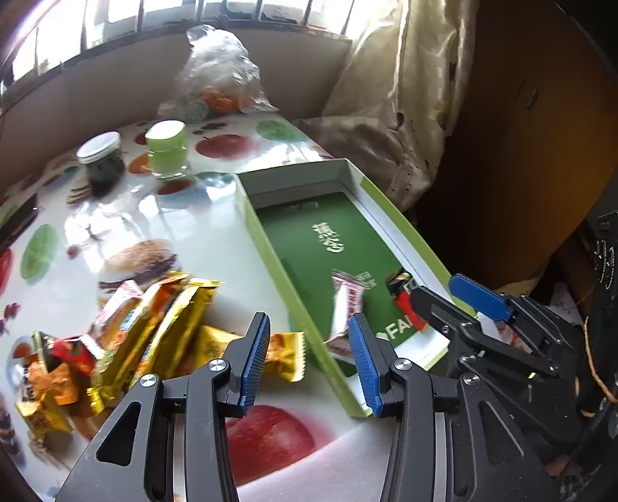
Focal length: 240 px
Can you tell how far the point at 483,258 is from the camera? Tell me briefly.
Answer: 72.3 centimeters, roughly.
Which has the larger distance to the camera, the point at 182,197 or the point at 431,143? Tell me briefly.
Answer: That would be the point at 431,143.
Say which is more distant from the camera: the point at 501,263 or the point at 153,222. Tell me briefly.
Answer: The point at 501,263.
